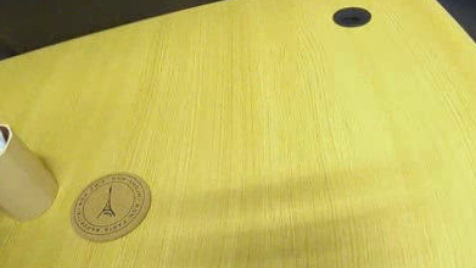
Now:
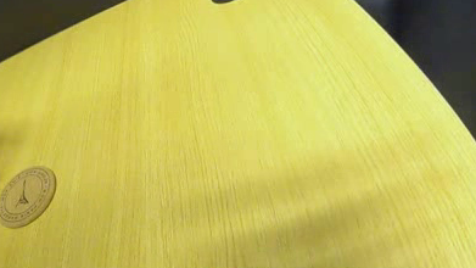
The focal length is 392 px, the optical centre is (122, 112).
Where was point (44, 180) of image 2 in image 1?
[130, 187]
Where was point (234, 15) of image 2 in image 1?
[359, 41]
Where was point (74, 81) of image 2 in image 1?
[171, 77]
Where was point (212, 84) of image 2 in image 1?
[338, 115]
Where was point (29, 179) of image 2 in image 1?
[110, 181]
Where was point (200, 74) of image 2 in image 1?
[324, 101]
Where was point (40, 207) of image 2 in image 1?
[123, 218]
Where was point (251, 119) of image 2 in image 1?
[381, 165]
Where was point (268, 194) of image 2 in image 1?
[393, 250]
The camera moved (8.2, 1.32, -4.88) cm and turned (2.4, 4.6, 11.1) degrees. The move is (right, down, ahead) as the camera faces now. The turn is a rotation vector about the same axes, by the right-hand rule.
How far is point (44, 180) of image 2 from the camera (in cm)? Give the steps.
In image 1: (130, 187)
Lens distortion: too large to triangulate
Depth by eye: about 42.6 cm
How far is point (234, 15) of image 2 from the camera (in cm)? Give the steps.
In image 1: (359, 41)
Lens distortion: too large to triangulate
Depth by eye: about 46.4 cm
